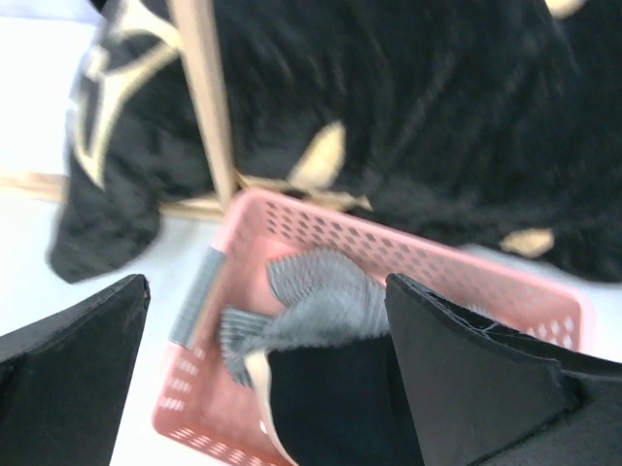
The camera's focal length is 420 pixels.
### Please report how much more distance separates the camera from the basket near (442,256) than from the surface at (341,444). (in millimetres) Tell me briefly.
64 mm behind.

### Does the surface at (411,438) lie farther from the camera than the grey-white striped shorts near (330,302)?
no

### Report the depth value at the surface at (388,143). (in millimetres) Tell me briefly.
Close to 309 mm.

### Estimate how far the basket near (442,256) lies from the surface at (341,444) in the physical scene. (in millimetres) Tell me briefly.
Around 165 mm.

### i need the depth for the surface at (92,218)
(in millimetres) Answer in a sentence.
I'd say 319 mm.

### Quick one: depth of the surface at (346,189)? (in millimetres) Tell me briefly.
Somewhere near 346 mm.

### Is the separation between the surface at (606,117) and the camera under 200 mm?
no

